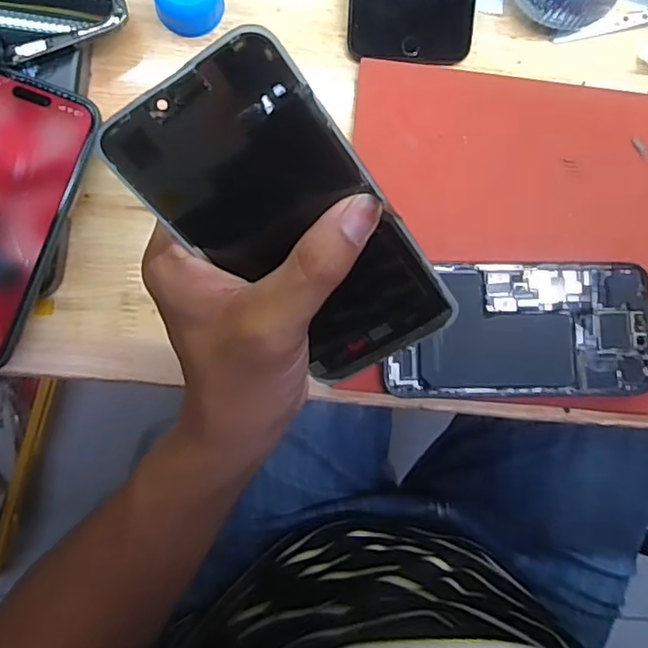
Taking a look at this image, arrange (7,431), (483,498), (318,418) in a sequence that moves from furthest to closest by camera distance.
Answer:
(7,431), (483,498), (318,418)

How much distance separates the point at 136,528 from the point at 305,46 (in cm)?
27.4

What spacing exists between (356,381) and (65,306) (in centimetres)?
17.1

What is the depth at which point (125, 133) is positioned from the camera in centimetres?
19.3

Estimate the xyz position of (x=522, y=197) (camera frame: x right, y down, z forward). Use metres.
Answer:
(0.117, -0.078, 0.350)

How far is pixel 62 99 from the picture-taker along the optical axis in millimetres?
293

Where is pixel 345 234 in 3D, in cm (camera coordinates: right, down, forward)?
(0.8, -3.5, 21.8)

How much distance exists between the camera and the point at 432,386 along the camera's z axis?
0.351 meters

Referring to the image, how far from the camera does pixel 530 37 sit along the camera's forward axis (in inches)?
14.04

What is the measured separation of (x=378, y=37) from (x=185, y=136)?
191 millimetres

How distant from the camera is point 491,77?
0.353 metres

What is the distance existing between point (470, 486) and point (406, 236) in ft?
1.257

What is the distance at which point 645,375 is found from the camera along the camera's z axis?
36.1 cm

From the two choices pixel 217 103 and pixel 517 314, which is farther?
pixel 517 314

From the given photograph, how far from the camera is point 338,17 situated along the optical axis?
13.39 inches

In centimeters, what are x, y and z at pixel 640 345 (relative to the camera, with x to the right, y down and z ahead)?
(18.4, 0.8, 36.1)

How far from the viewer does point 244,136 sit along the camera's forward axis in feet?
0.659

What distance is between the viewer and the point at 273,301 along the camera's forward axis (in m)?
0.217

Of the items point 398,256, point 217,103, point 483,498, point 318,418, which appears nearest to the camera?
point 217,103

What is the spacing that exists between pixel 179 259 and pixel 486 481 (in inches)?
16.37

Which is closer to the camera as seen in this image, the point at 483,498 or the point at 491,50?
the point at 491,50

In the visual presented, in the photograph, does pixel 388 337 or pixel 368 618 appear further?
pixel 368 618

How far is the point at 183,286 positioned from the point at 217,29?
0.189 metres
